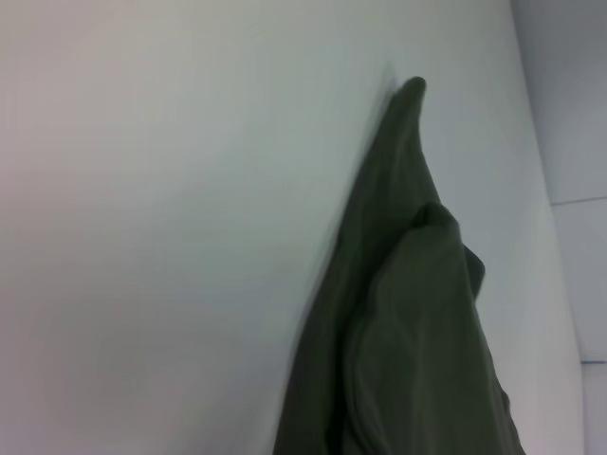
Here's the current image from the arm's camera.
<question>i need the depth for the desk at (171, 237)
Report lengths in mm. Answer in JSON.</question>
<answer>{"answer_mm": 134}</answer>
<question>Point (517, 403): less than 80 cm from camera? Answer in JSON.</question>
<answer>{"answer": true}</answer>
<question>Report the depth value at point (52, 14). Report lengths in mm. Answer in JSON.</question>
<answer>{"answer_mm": 112}</answer>
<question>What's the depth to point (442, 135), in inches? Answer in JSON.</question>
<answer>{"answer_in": 15.0}</answer>
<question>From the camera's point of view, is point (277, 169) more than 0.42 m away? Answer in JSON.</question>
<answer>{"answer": false}</answer>
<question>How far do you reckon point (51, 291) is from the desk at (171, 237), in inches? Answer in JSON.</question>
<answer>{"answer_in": 1.4}</answer>
